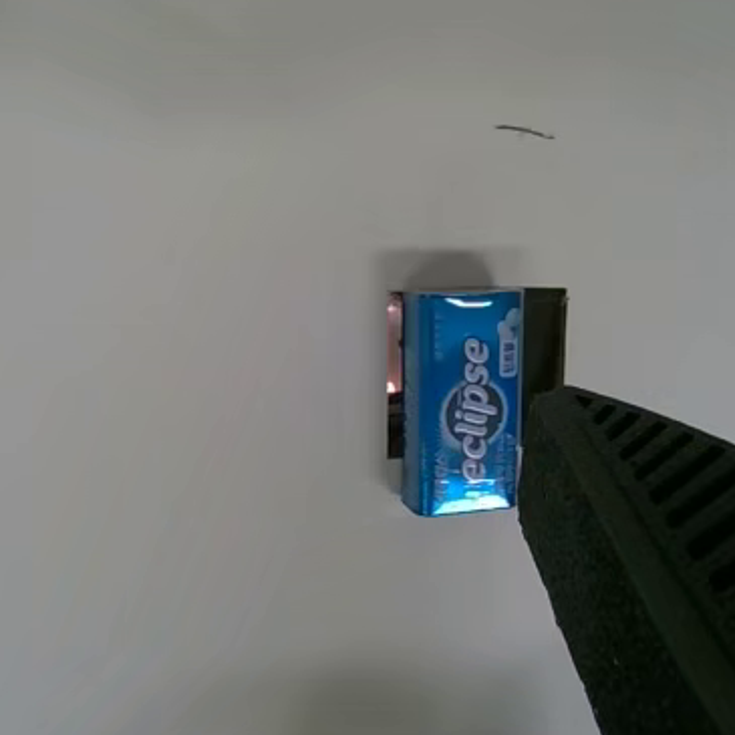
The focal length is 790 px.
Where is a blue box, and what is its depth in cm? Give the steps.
Location: (462, 337)
Edge pixels: (463, 290), (463, 512)
Apparent size = 512 - 290 = 222 px
True size ≈ 7.6 cm
Depth = focal length * true size / apparent size = 790 * 7.6 / 222 = 27.0 cm
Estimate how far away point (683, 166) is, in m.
0.30
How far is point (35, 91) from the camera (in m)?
0.24
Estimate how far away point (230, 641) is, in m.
0.28
